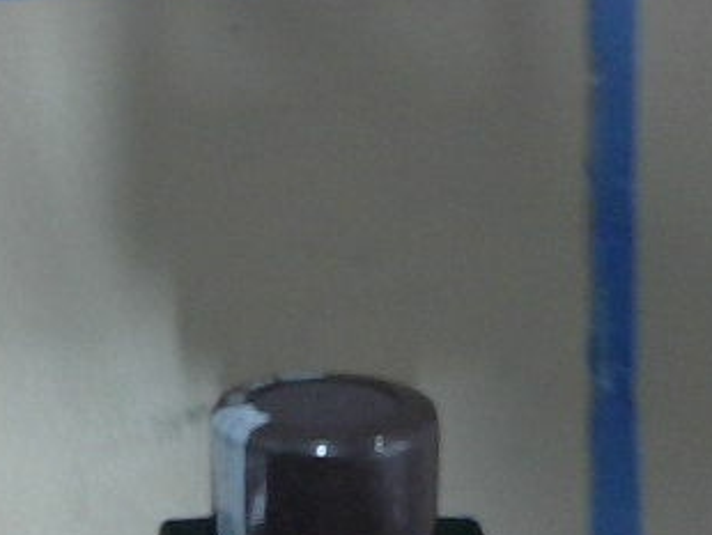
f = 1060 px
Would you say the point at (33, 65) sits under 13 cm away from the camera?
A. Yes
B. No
B. No
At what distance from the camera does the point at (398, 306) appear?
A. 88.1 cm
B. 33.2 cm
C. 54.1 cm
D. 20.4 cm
D. 20.4 cm
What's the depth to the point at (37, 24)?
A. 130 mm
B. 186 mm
B. 186 mm
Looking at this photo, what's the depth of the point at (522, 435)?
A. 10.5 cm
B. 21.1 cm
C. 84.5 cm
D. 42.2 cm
B. 21.1 cm
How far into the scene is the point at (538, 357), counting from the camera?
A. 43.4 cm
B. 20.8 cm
B. 20.8 cm
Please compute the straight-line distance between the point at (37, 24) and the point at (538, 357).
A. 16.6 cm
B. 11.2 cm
B. 11.2 cm
